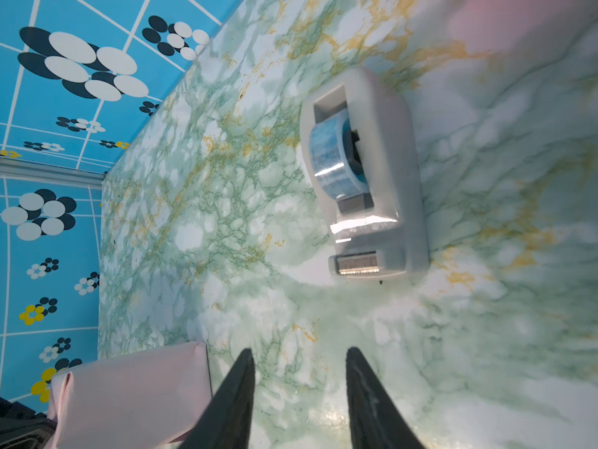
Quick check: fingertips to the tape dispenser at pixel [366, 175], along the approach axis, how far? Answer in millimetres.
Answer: 70
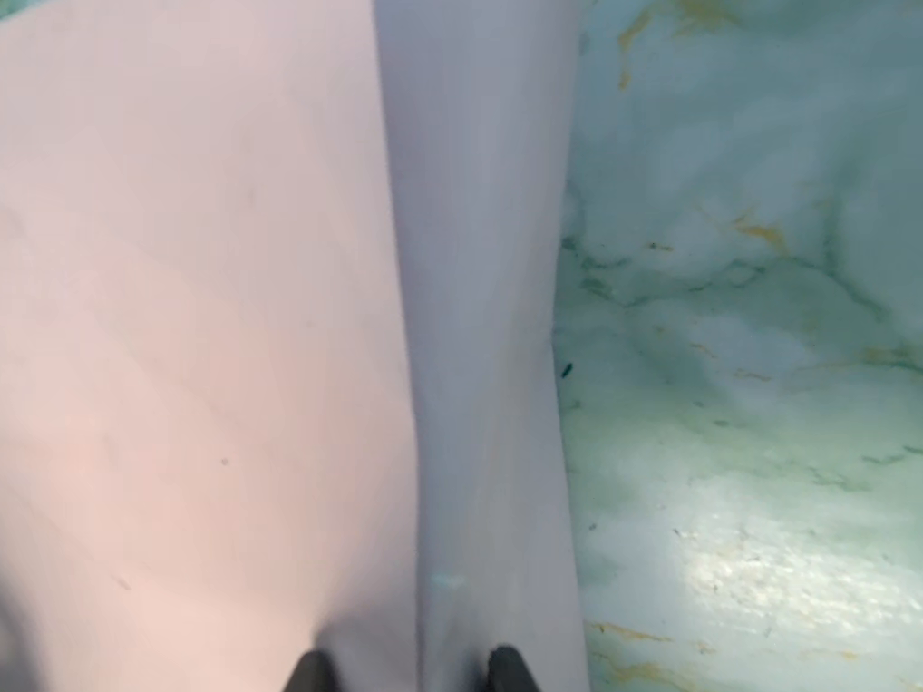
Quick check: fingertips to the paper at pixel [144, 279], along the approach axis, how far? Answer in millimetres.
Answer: 18
